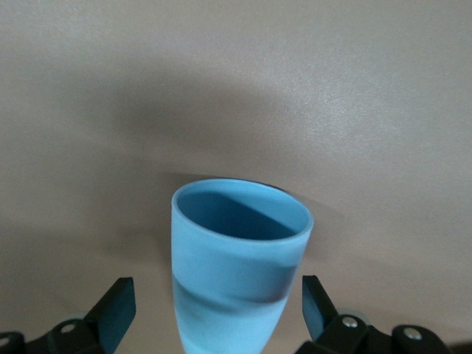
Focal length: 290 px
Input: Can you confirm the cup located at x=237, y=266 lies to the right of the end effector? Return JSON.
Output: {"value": true}
